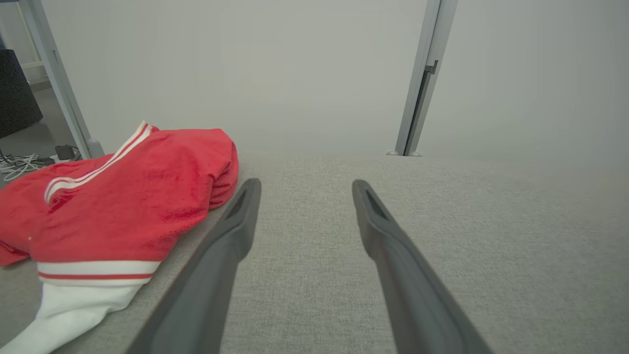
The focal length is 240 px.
Which is the more faraway one, the garment at [123, 212] or the point at [527, 213]?
A) the point at [527, 213] B) the garment at [123, 212]
-> A
Could you estimate how far the point at [232, 231] is from the camera?
A) 0.076 m B) 0.238 m C) 0.135 m D) 0.422 m
-> A
In the actual world, the point at [450, 98] is how far from the garment at [123, 212]?
A) 0.337 m B) 0.742 m C) 0.500 m
-> B
Depth reading at the point at [450, 98]?
A) 0.436 m B) 0.654 m
-> B
